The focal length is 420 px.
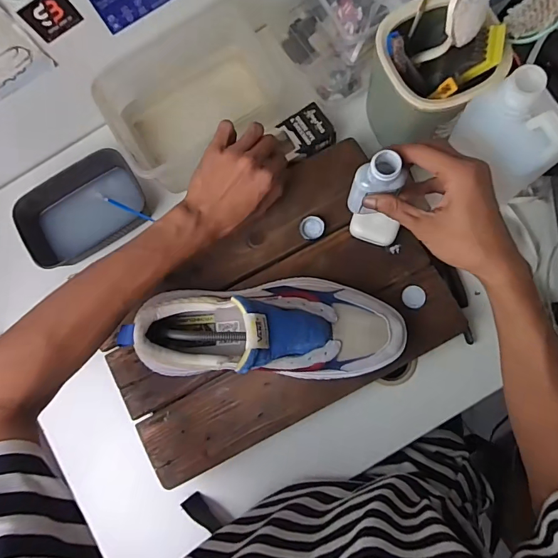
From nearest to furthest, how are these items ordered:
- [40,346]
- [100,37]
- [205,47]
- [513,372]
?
[40,346] < [513,372] < [100,37] < [205,47]

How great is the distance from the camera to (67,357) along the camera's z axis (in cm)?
37.3

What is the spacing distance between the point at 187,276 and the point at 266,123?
248 mm

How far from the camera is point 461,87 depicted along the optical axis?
42.5 centimetres

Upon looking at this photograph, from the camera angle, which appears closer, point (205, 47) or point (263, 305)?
point (263, 305)

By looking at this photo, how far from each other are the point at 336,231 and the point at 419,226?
0.489 feet

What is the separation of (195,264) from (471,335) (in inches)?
13.97

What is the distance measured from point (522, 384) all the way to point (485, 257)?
131mm

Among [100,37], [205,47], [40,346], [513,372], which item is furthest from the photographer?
[205,47]

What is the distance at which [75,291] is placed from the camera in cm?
37.7

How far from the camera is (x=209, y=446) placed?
0.51 m

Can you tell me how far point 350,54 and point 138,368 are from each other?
49.3 centimetres

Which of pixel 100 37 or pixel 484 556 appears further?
pixel 100 37

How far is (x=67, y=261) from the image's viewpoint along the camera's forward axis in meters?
0.54

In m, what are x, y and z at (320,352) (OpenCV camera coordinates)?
(0.043, 0.075, 0.425)

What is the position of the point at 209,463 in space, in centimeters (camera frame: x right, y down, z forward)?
(-8.5, 22.5, 50.5)

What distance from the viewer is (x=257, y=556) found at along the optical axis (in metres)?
0.35

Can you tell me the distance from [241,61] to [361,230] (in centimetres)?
28.7

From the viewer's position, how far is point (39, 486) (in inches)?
12.08

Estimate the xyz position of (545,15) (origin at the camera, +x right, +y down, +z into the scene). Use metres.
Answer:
(0.243, -0.240, 0.379)

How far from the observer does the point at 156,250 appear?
1.376ft

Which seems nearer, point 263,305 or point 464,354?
point 263,305

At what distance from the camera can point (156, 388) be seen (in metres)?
0.53
